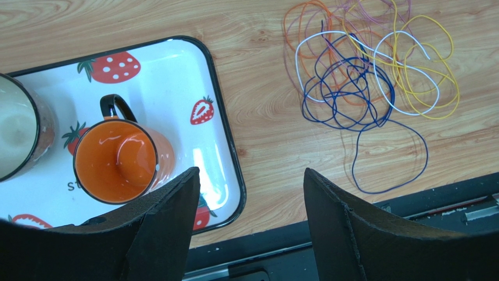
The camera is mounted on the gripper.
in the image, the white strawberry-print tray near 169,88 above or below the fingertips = Above
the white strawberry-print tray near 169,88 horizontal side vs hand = Left
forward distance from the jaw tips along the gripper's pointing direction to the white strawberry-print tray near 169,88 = 202 millimeters
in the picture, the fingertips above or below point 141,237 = Above
